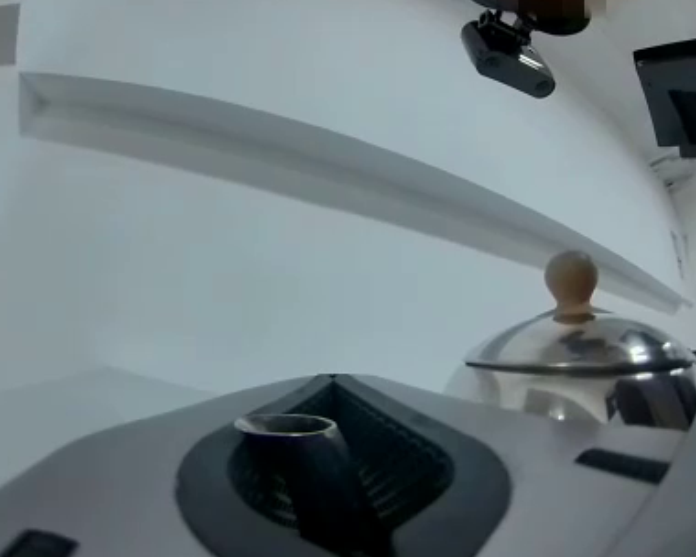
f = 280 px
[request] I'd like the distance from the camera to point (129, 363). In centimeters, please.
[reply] 56.9
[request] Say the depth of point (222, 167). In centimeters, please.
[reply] 71.0
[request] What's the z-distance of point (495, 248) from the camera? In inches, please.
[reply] 40.0
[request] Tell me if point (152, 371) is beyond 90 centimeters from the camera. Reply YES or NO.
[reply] NO
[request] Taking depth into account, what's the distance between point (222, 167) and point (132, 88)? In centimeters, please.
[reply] 34.8
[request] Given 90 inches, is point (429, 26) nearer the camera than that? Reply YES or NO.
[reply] YES
